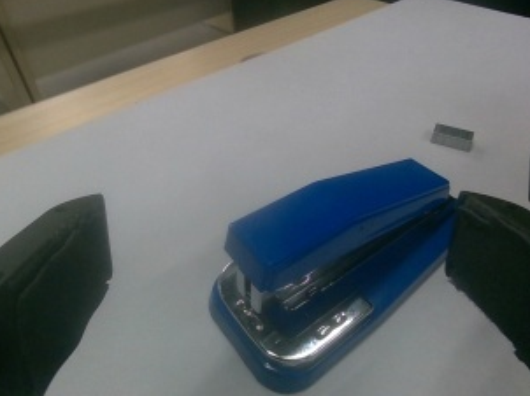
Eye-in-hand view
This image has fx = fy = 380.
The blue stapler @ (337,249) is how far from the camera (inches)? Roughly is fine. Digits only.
5
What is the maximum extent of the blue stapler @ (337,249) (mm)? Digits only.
117
